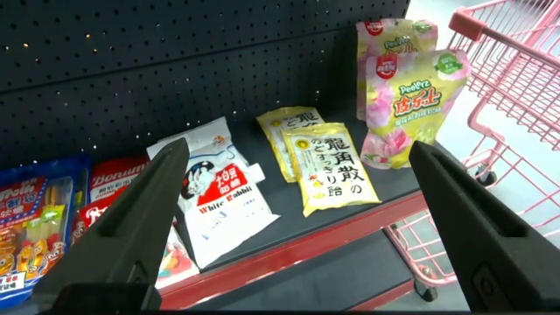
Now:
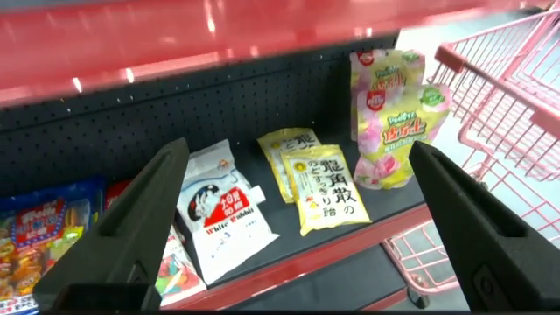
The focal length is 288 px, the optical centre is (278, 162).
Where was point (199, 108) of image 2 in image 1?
[193, 80]
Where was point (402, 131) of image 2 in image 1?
[415, 103]
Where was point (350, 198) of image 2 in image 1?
[357, 177]
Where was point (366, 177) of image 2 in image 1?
[374, 155]
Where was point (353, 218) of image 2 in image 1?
[360, 198]
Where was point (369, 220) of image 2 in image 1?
[378, 200]
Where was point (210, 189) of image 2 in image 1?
[204, 166]
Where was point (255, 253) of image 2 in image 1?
[253, 234]
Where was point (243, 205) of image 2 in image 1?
[241, 183]
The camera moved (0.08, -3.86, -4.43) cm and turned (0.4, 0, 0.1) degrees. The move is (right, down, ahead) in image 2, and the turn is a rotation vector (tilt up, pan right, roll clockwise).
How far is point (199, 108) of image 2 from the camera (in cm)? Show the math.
Match in image 1: (193, 80)
Lens distortion: small
With the camera's turn undone = (193, 80) rotated by (-0.4, 0, -0.1) degrees = (193, 82)
Parallax in y = 82 − 108 = -26 px
Pixels from centre = 82 − 162 = -80 px
Depth = (focal length × move down − pixels from centre × move ahead) / parallax = (288 × (-3.86) − (-80) × (-4.43)) / (-26) = (-1111.68 − 354.4) / (-26) = -1466.08 / (-26) = 56.4 cm
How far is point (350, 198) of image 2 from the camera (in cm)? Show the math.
Match in image 1: (357, 177)
Lens distortion: small
With the camera's turn undone = (357, 177) rotated by (-0.4, 0, -0.1) degrees = (357, 179)
Parallax in y = 179 − 198 = -19 px
Pixels from centre = 179 − 162 = 17 px
Depth = (focal length × move down − pixels from centre × move ahead) / parallax = (288 × (-3.86) − 17 × (-4.43)) / (-19) = (-1111.68 − (-75.31)) / (-19) = -1036.37 / (-19) = 54.5 cm
